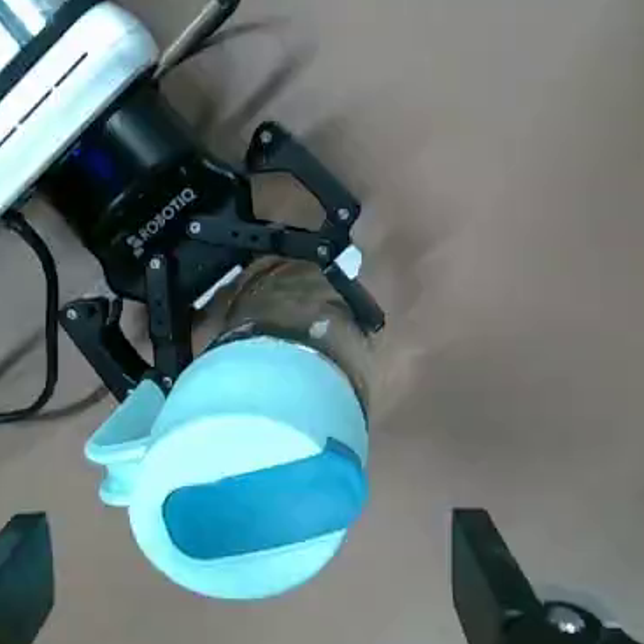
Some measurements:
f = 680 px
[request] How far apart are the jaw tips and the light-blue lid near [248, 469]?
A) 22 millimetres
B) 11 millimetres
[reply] A
